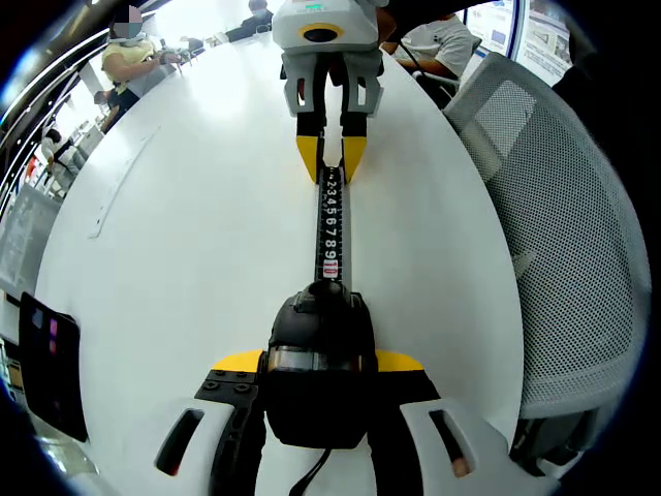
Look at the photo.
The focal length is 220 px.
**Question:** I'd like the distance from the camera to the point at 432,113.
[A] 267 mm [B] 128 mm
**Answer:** [A]

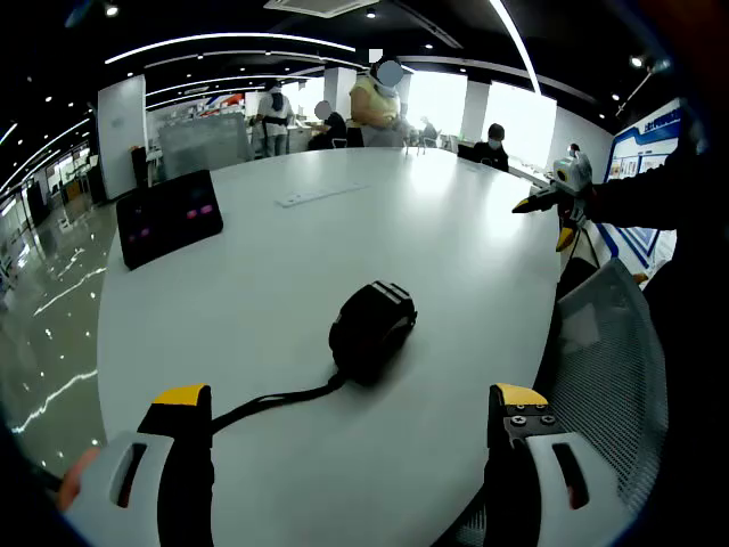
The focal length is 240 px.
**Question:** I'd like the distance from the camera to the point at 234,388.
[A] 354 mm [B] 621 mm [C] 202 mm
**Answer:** [C]

